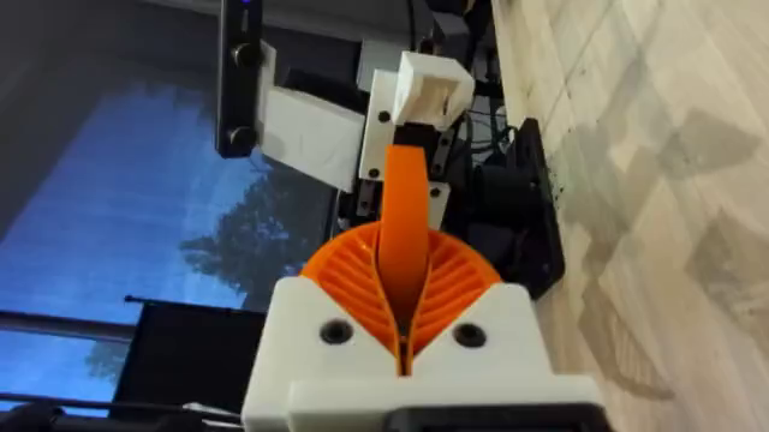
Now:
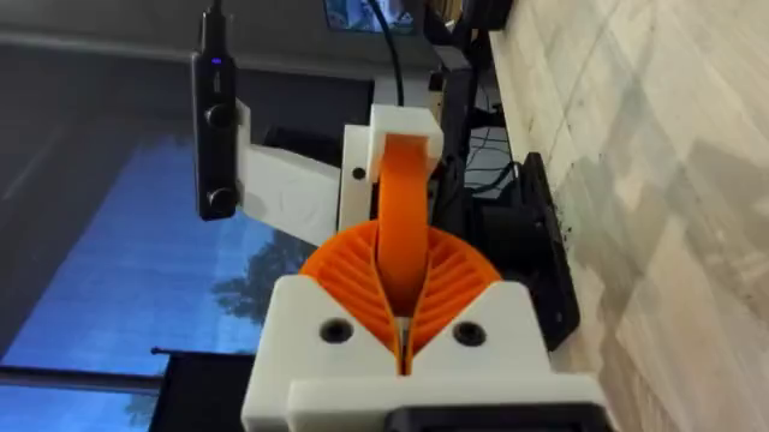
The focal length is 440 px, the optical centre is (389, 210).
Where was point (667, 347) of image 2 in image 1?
[646, 290]
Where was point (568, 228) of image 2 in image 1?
[560, 189]
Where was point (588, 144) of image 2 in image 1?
[586, 111]
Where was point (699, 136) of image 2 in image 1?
[695, 105]
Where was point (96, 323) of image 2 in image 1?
[62, 268]
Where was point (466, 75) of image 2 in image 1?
[464, 41]
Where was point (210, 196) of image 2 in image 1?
[231, 133]
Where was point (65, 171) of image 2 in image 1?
[29, 108]
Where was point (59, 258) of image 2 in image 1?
[22, 200]
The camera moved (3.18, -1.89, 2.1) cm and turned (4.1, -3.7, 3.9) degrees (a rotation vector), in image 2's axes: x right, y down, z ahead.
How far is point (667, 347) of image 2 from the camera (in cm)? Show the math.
In image 1: (646, 290)
Lens distortion: small
With the camera's turn undone = (646, 290) rotated by (-4.1, 3.7, -3.9) degrees = (696, 307)
Parallax in y = 307 - 347 = -40 px
Pixels from centre = 307 - 210 = 97 px
Depth = (focal length * move down - pixels from centre * move ahead) / parallax = (440 * (-1.89) - 97 * 2.1) / (-40) = (-831.6 - 203.7) / (-40) = -1035.3 / (-40) = 25.9 cm
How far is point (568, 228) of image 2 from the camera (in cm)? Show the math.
In image 1: (560, 189)
Lens distortion: small
With the camera's turn undone = (560, 189) rotated by (-4.1, 3.7, -3.9) degrees = (592, 207)
Parallax in x = 592 - 568 = 24 px
Pixels from centre = 592 - 389 = 203 px
Depth = (focal length * move right - pixels from centre * move ahead) / parallax = (440 * 3.18 - 203 * 2.1) / 24 = (1399.2 - 426.3) / 24 = 972.9 / 24 = 40.5 cm
